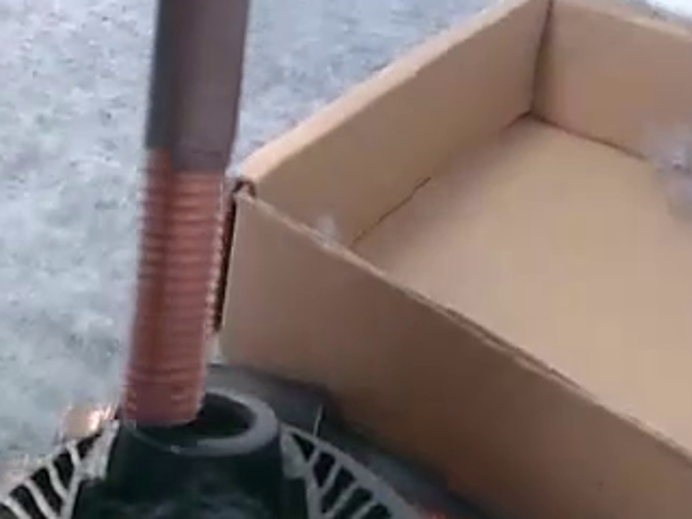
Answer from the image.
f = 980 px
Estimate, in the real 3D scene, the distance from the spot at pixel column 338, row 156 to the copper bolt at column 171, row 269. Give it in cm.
11.4

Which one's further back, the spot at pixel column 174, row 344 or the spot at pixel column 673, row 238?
spot at pixel column 673, row 238

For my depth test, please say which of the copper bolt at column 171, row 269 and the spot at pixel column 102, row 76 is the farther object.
spot at pixel column 102, row 76

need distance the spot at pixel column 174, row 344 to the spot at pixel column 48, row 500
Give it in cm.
2.3

